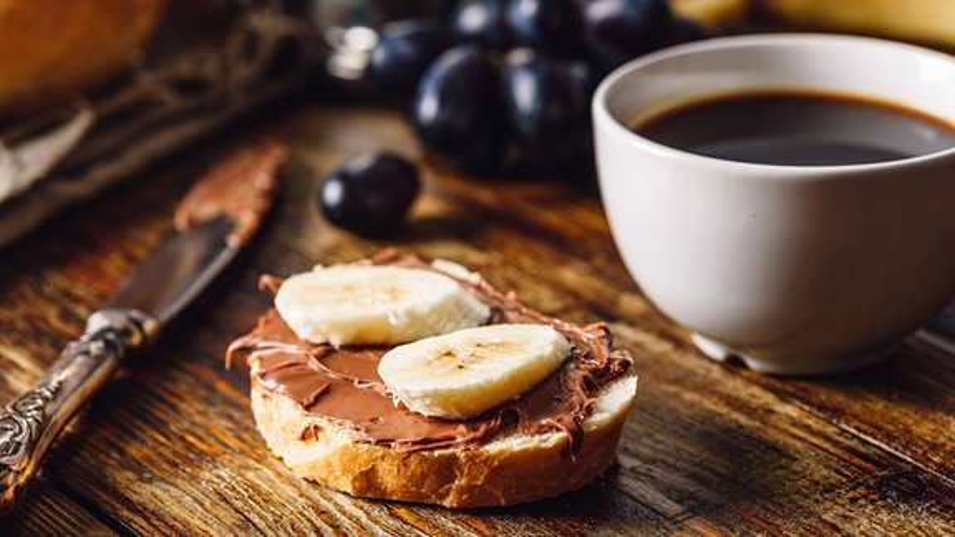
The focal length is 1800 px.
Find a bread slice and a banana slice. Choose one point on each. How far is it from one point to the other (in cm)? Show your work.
Bread slice: at (445, 458), depth ≈ 33.9 cm
Banana slice: at (375, 305), depth ≈ 36.7 cm
Gap across the image ≈ 3.2 cm
Depth gap = 36.7 - 33.9 = 2.8 cm
Total distance = √(gap across the image² + depth gap²) = √(3.2² + 2.8²) = 4.3 cm
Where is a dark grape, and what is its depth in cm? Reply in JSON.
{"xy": [461, 110], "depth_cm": 47.9}
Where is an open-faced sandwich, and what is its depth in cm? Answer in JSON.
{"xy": [433, 387], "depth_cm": 33.7}
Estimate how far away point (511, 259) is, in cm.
45.0
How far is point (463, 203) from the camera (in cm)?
48.4
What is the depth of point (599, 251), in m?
0.45
